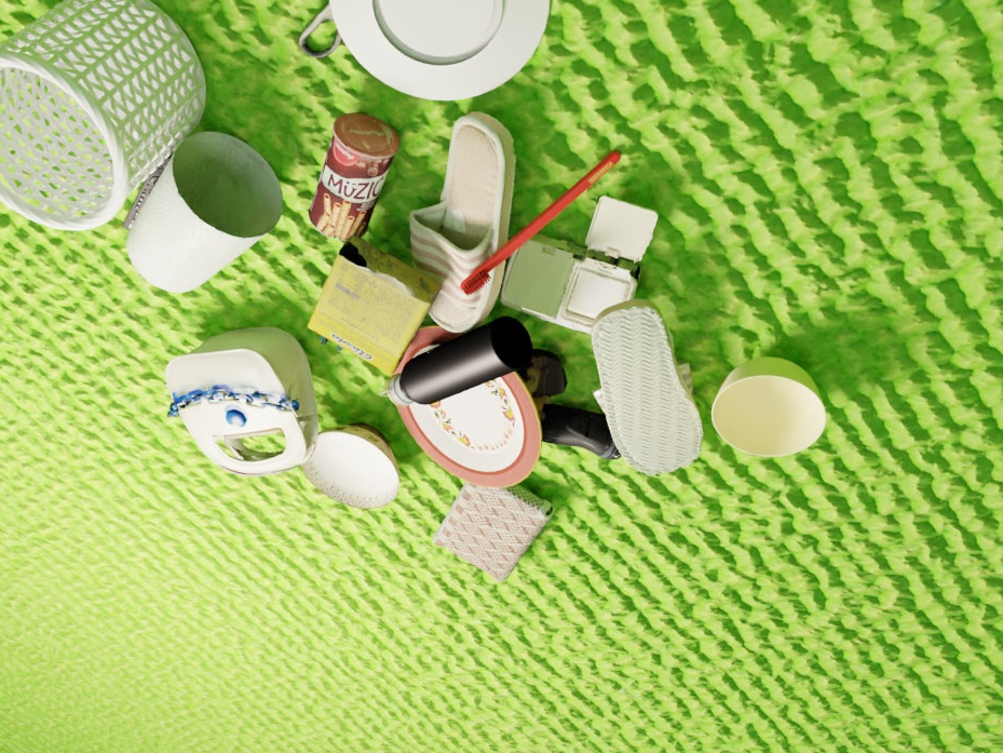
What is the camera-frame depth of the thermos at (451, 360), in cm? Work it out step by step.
Opposite edges: (386, 393), (531, 338)
True span across the line of sight ≈ 18.1 cm
Apparent span = √((531 - 386)² + (393 - 338)²) = 155 px
Focal length ≈ 990 px
Distance from the camera = focal length · true span / apparent span = 990 · 18.1 / 155 = 115.6 cm
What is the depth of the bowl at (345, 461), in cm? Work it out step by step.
Opposite edges: (301, 466), (396, 466)
True span across the line of sight ≈ 13.1 cm
Apparent span = 396 - 301 = 95 px
Distance from the camera = focal length · true span / apparent span = 990 · 13.1 / 95 = 136.5 cm
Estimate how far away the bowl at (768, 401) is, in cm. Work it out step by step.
Opposite edges: (710, 410), (825, 409)
True span across the line of sight ≈ 12.8 cm
Apparent span = √((825 - 710)² + (410 - 409)²) = 115 px
Distance from the camera = focal length · true span / apparent span = 990 · 12.8 / 115 = 110.2 cm
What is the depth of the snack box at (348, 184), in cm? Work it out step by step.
Opposite edges: (372, 116), (336, 239)
True span across the line of sight ≈ 13.7 cm
Apparent span = √((372 - 336)² + (239 - 116)²) = 128 px
Distance from the camera = focal length · true span / apparent span = 990 · 13.7 / 128 = 106.0 cm
